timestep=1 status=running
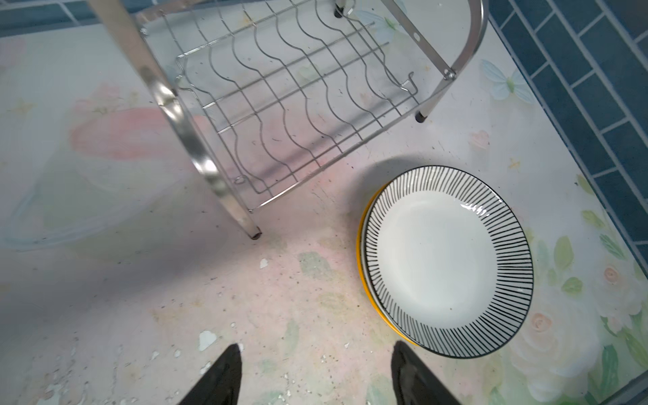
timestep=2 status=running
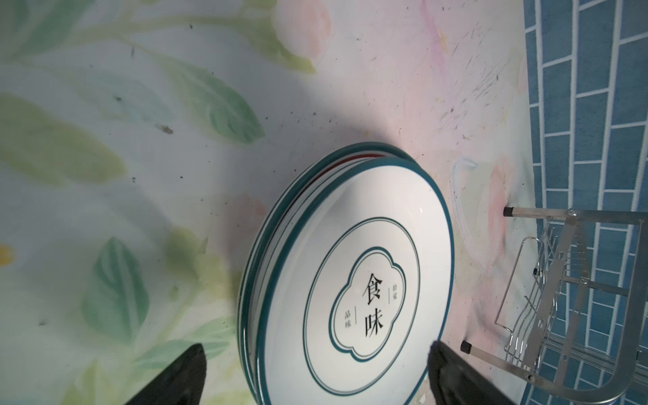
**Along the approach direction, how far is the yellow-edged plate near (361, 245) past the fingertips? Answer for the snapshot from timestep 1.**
15.1 centimetres.

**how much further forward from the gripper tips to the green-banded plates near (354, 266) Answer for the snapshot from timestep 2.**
6.1 centimetres.

